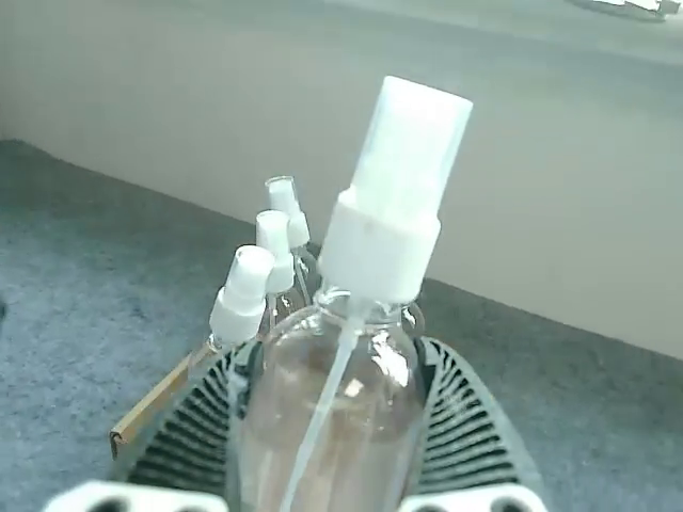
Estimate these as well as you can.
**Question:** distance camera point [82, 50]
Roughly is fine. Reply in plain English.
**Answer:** It's roughly 54 cm from the lens.

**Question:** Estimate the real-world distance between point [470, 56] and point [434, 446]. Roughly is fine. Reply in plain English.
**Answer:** Close to 37 cm.

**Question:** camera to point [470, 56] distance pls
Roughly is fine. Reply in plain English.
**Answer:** Estimated at 39 cm.

